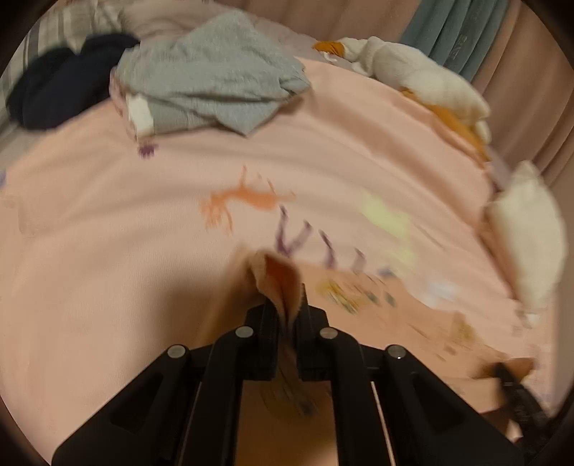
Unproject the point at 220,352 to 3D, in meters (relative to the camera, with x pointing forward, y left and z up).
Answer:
(0.066, 0.023, -0.041)

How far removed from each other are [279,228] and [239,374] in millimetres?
123

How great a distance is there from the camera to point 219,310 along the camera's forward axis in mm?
123

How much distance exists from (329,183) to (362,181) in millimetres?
51

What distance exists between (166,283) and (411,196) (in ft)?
0.961

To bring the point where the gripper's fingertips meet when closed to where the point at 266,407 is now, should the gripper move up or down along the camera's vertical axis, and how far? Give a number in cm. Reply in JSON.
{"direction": "down", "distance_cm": 6.6}

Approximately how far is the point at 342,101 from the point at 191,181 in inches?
9.63

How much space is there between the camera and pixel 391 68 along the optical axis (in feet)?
1.380

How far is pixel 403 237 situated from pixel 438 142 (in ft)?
0.714

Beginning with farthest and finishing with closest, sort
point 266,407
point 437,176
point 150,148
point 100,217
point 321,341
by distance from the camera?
point 437,176, point 150,148, point 100,217, point 266,407, point 321,341

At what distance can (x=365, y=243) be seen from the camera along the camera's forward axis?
0.624 feet

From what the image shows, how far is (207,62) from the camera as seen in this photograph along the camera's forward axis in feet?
0.700

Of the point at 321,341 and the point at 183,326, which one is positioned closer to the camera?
the point at 321,341

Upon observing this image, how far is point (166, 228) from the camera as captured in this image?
0.470 feet

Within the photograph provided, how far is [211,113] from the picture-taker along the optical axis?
0.210 metres

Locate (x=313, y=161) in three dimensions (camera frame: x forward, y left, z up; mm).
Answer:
(240, -30, 82)

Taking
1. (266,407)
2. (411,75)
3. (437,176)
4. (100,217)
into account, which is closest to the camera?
(266,407)

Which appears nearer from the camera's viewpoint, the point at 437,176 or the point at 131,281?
the point at 131,281

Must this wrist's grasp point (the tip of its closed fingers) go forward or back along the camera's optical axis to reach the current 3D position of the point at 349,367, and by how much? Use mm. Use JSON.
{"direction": "back", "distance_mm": 71}

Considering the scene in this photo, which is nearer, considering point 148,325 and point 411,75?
point 148,325

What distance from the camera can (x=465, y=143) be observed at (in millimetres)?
277

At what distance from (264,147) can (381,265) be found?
173mm

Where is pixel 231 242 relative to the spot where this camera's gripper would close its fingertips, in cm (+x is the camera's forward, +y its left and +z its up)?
(2.4, 4.0, 2.9)

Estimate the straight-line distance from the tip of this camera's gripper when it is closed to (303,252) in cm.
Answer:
4.6

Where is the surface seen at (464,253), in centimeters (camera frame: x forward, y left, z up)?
(23.8, -25.2, -2.7)

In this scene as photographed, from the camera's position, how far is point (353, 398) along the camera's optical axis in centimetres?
4.7

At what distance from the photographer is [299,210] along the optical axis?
189 mm
